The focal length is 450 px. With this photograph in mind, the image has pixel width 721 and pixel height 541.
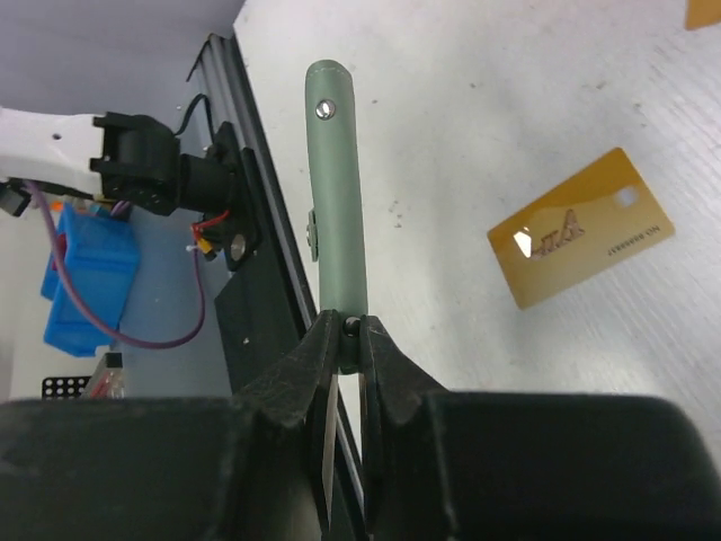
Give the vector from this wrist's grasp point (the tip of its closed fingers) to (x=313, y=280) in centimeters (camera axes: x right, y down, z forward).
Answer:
(-3.7, -0.9, 25.2)

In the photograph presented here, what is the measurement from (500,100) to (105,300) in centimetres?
76.4

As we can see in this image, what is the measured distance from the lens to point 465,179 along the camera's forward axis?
0.956 feet

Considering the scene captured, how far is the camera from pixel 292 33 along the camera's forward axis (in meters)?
0.487

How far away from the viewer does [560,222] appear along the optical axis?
241 millimetres

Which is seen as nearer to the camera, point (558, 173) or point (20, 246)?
point (558, 173)

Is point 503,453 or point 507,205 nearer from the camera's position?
point 503,453

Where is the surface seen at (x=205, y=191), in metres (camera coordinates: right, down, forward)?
(-0.171, -0.087, 0.495)

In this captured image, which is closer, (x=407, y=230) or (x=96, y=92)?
(x=407, y=230)

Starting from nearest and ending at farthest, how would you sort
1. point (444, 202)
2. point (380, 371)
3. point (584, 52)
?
point (380, 371) < point (584, 52) < point (444, 202)

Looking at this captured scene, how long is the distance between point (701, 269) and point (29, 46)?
0.798m

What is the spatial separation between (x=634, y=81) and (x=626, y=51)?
0.060 ft

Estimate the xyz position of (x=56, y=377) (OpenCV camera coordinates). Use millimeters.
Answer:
(-1425, 511, 2074)

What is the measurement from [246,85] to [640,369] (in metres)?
0.534

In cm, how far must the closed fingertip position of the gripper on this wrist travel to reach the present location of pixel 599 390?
14.5

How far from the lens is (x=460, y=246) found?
0.289 metres

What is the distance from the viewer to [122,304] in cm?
81.7

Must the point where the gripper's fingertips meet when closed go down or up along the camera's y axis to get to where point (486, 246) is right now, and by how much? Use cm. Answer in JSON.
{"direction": "up", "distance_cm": 3.3}

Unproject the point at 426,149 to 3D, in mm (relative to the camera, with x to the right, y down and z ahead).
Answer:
(49, -86, 320)

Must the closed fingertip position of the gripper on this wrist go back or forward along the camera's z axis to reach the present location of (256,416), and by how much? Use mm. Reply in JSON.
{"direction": "back", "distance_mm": 112}

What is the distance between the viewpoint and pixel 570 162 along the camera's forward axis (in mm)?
241

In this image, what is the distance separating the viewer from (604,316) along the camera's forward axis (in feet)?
0.718

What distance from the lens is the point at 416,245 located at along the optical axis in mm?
317

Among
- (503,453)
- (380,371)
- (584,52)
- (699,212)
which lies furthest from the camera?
(584,52)

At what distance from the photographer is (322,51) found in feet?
1.438

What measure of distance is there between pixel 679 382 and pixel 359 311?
153 mm

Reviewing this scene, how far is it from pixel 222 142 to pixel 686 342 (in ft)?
1.722
